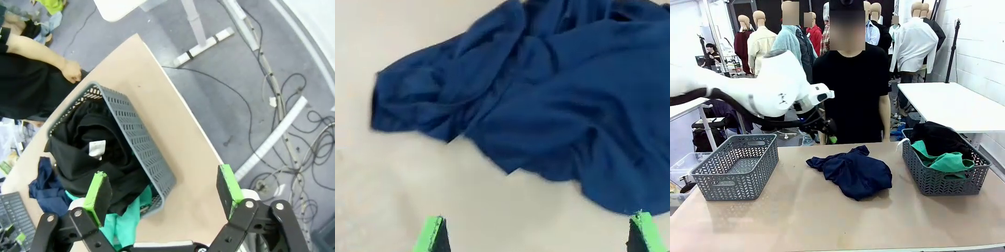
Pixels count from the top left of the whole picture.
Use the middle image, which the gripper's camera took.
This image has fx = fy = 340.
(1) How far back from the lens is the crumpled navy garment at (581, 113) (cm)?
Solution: 27.3 cm
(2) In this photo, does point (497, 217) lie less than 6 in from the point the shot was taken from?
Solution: No
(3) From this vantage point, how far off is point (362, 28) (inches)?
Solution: 13.8 in
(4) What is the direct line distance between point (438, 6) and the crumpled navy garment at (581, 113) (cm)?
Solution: 19.6 cm
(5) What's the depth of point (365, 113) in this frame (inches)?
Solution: 13.6 in
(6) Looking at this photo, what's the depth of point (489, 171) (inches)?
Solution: 13.5 in
